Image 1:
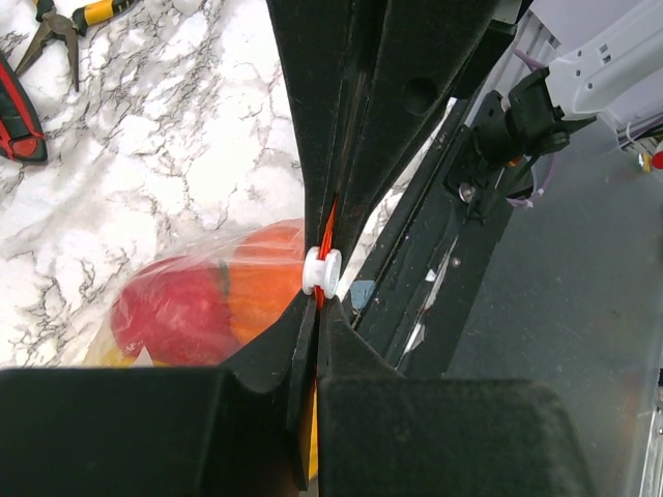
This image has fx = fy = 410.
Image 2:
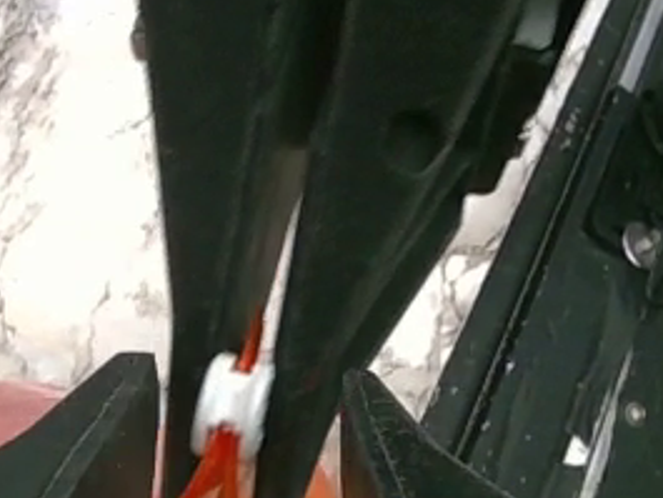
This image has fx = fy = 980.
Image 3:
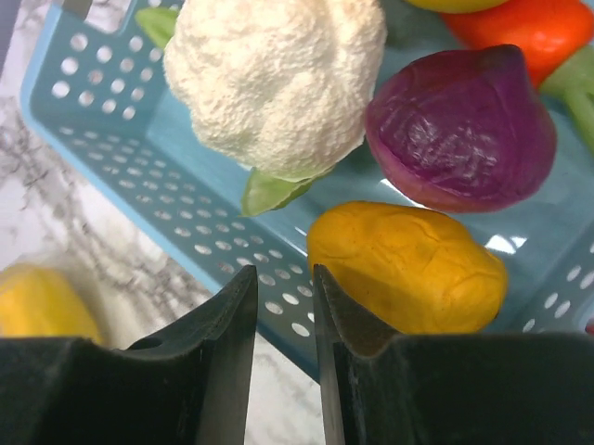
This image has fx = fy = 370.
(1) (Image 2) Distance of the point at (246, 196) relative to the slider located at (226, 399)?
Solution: Around 3.0 centimeters
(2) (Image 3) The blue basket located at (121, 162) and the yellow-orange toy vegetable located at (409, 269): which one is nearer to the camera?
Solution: The yellow-orange toy vegetable
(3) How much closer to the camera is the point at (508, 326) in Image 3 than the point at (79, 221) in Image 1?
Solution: 16.0 centimeters
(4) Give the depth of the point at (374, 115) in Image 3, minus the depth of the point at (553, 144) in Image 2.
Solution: -44.4 centimeters
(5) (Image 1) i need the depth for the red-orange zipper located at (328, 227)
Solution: Around 12.9 centimeters
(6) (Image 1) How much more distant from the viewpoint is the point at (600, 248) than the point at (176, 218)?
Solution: Around 26.9 centimeters
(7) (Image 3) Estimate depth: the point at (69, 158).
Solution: Around 19.4 centimeters
